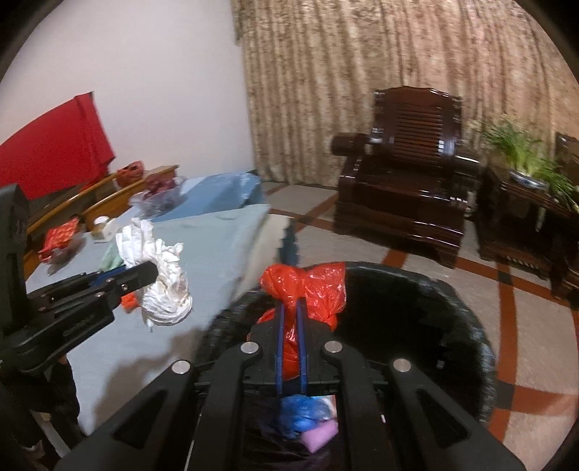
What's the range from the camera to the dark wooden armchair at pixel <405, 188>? Roughly 104.7 centimeters.
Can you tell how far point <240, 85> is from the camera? Roughly 209.5 centimeters.
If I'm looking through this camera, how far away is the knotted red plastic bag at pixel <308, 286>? Roughly 14.2 centimeters.
